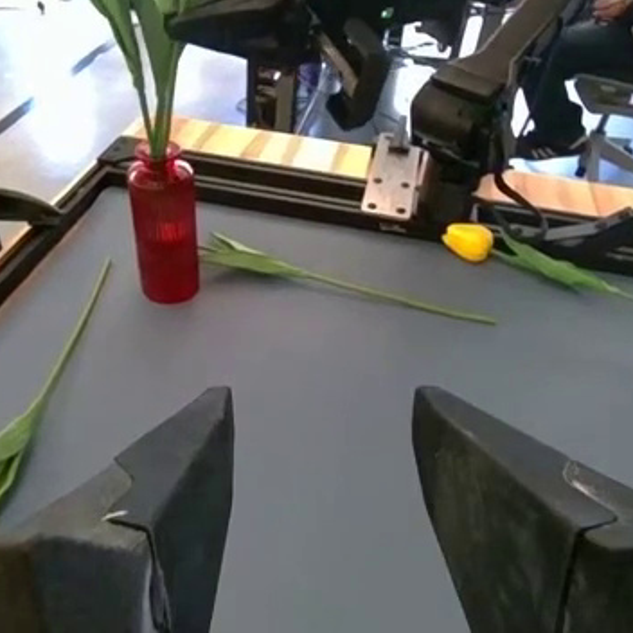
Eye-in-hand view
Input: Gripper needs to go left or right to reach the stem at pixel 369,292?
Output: Right
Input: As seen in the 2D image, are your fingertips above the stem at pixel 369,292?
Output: No
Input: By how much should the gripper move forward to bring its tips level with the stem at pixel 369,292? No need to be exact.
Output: 40 centimeters
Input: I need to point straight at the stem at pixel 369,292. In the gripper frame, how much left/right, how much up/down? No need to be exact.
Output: 8 centimeters to the right, then 10 centimeters down
